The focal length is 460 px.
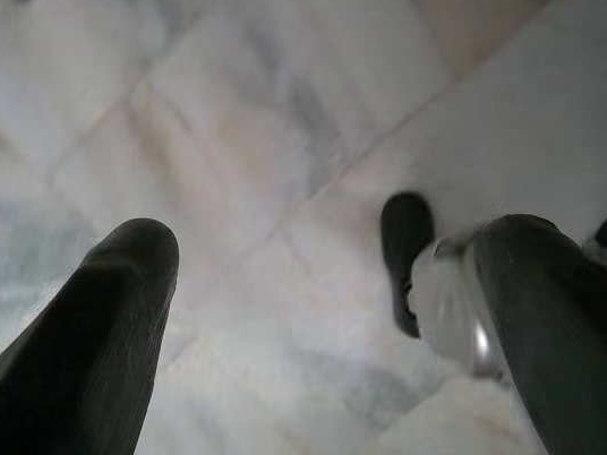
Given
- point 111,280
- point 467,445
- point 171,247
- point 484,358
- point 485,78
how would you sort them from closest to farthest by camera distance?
point 111,280 < point 171,247 < point 484,358 < point 485,78 < point 467,445

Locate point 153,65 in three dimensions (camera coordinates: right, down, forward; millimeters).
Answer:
(-194, -211, 588)

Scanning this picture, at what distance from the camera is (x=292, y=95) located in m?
0.58

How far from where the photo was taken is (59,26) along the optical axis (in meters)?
0.59

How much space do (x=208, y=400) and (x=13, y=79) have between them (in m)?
0.51

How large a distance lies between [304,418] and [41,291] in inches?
15.88

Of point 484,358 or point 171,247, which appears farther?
point 484,358

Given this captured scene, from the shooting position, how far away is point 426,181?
586 mm

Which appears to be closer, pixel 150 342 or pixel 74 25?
pixel 150 342

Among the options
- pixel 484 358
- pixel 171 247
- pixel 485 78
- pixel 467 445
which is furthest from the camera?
pixel 467 445

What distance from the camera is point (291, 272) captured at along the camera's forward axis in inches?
24.04

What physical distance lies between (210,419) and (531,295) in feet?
2.09

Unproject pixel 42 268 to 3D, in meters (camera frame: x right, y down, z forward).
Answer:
(-0.361, 0.057, 0.629)

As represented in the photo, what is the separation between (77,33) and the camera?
0.59 metres

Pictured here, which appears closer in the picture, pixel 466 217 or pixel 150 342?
pixel 150 342

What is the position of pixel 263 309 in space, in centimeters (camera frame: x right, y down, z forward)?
(-5.4, 11.0, 61.8)

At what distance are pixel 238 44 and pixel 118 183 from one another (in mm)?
242

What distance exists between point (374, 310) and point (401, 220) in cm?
12.8

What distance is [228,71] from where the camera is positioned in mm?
584

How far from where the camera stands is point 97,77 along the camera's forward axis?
0.59 metres

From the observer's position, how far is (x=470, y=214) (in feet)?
1.93

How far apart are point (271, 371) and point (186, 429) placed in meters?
0.15

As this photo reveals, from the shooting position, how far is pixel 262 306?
2.027 feet
